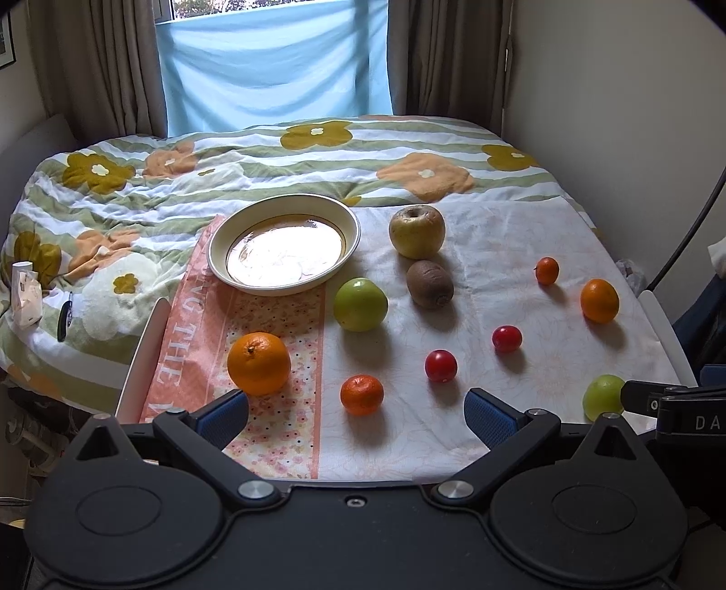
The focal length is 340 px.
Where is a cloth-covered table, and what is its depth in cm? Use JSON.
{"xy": [522, 272], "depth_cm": 42.4}
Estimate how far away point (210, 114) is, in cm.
139.5
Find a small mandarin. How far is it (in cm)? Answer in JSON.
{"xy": [362, 395], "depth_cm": 29.0}
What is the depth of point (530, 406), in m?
0.302
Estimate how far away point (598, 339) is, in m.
0.350
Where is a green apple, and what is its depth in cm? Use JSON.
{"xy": [361, 304], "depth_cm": 33.9}
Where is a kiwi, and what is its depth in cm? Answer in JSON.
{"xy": [430, 284], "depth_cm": 36.8}
